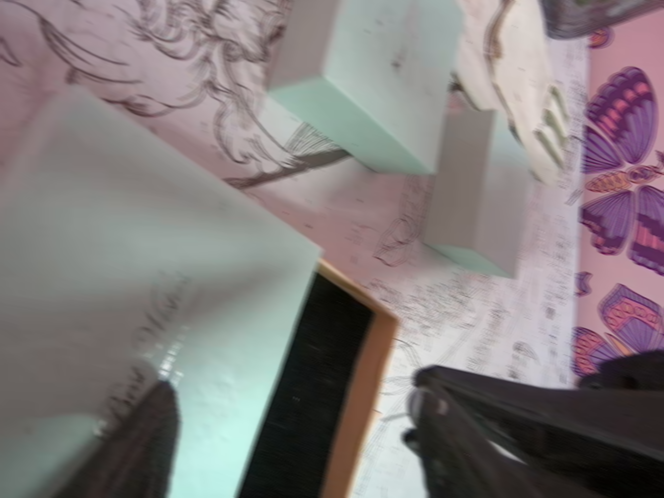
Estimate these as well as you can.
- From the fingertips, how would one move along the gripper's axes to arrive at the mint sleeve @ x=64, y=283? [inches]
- Left by 2.0 inches, up by 1.4 inches and forward by 0.1 inches.
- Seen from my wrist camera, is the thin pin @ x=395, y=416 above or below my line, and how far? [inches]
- Down by 5.6 inches.
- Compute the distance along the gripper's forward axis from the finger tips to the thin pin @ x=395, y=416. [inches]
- 3.6 inches.
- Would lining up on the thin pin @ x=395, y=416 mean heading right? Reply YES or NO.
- YES.
